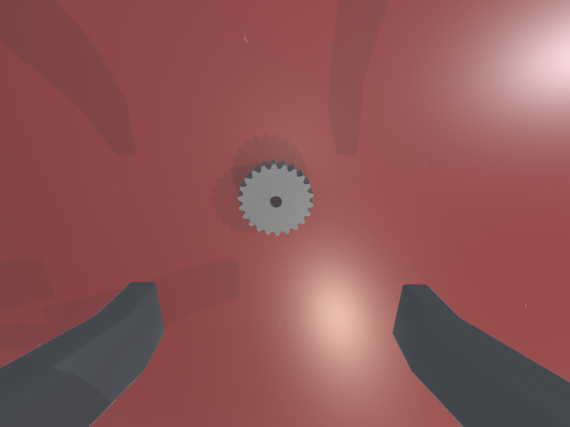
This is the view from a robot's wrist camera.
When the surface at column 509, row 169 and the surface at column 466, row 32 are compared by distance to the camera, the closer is the surface at column 466, row 32.
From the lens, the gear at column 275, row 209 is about 12.6 centimetres away.
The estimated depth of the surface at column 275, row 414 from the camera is 20.3 centimetres.
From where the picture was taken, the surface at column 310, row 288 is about 15.8 centimetres away.
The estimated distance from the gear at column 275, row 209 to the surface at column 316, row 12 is 8.3 centimetres.
